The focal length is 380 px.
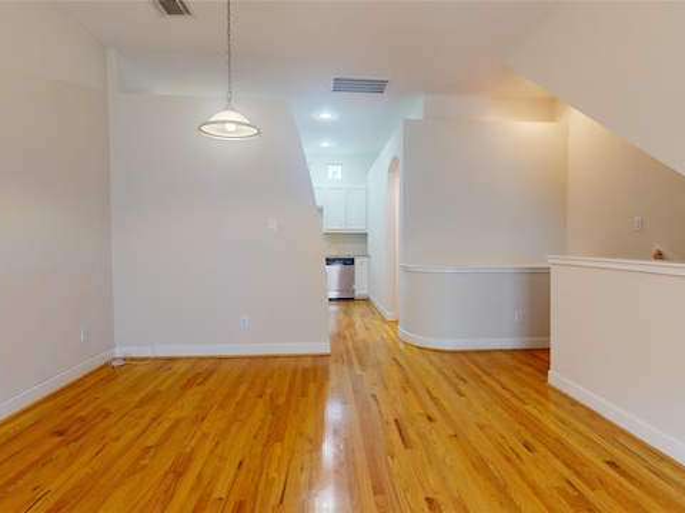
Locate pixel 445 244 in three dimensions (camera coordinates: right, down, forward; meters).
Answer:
(1.17, -0.14, 4.24)

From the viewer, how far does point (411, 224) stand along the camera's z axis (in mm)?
4223

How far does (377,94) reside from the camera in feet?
14.2

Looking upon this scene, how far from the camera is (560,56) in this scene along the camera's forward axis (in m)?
2.71

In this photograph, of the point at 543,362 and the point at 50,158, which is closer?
the point at 50,158

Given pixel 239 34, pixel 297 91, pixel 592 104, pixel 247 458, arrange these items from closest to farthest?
1. pixel 247 458
2. pixel 592 104
3. pixel 239 34
4. pixel 297 91

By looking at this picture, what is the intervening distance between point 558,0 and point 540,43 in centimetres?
36

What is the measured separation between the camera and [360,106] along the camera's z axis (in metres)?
4.71

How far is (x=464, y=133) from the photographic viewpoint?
4.19 meters

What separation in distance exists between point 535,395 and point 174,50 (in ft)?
13.4

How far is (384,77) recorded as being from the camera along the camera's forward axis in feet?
12.7

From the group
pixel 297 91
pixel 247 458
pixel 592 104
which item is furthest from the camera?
pixel 297 91

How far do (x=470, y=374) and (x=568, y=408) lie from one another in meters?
0.80

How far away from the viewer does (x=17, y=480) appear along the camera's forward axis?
179 cm

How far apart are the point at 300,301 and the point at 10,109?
2.50 m

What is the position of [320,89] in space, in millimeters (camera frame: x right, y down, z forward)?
(-237, -1849, 4197)

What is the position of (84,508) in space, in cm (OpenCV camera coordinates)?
(-105, 103, 159)

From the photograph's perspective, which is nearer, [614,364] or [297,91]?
[614,364]

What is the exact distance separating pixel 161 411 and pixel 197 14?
282 centimetres

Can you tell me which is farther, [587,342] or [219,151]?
[219,151]

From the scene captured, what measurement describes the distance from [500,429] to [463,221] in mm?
2516

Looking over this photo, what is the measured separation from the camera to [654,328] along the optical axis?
198cm

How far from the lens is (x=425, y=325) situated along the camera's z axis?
156 inches
